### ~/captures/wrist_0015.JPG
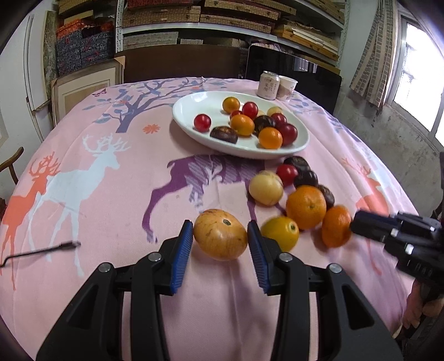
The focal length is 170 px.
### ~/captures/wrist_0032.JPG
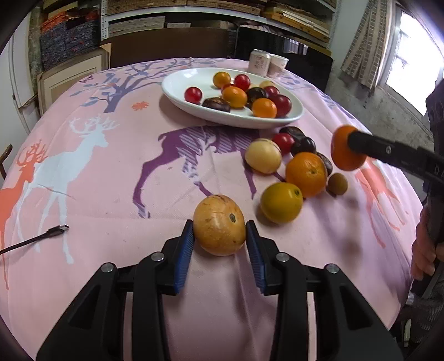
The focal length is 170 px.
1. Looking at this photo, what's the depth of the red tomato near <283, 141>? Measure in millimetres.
199 millimeters
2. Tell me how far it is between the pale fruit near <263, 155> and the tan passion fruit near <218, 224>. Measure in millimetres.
97 millimeters
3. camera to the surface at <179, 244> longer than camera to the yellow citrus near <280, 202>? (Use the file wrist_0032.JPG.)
no
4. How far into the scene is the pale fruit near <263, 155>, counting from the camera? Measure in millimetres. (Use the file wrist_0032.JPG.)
171 millimeters
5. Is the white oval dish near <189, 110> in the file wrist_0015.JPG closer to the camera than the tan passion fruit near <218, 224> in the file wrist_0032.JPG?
no
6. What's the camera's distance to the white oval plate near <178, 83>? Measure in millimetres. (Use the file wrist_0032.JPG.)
279 millimeters
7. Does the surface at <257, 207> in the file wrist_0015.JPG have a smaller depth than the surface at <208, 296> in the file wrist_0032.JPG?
no
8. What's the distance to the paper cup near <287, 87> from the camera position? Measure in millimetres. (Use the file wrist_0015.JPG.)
476 millimeters
